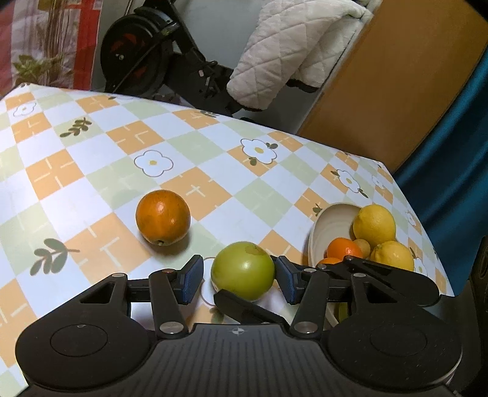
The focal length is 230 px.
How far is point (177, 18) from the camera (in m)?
0.699
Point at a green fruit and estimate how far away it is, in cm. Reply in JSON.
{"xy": [243, 269], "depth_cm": 14.7}
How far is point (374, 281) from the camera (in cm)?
8.8
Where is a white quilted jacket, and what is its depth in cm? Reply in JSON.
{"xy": [299, 39], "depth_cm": 50.8}
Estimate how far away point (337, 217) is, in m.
0.266
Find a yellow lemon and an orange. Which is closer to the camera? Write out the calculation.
Yellow lemon: at (393, 254), depth ≈ 20.6 cm
Orange: at (161, 213), depth ≈ 15.7 cm
Comparison: 15.7 < 20.6
Closer: orange
